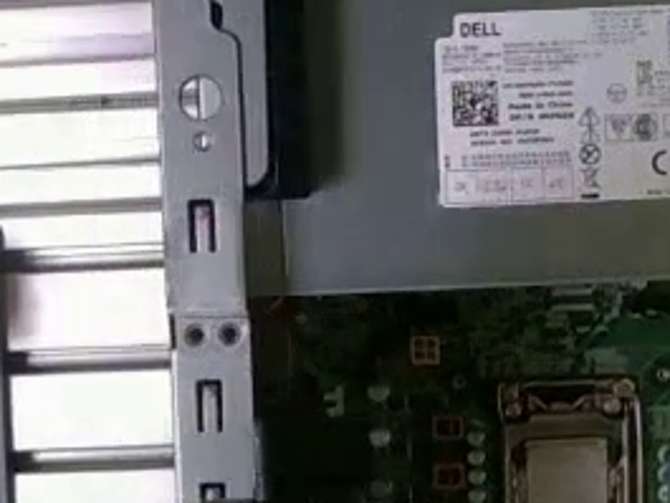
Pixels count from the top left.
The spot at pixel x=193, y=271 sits 20.8cm from the camera.
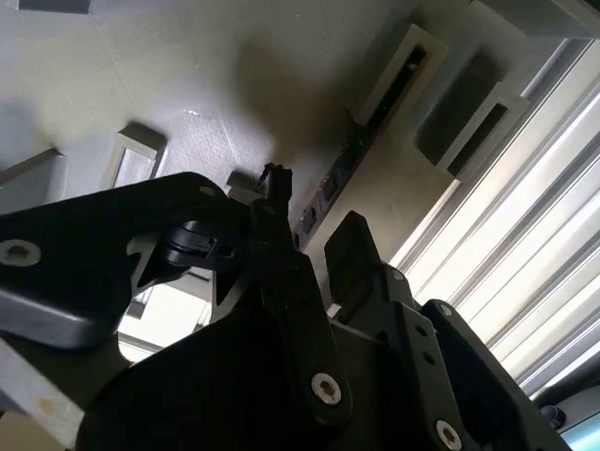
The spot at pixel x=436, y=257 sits 19.5cm from the camera.
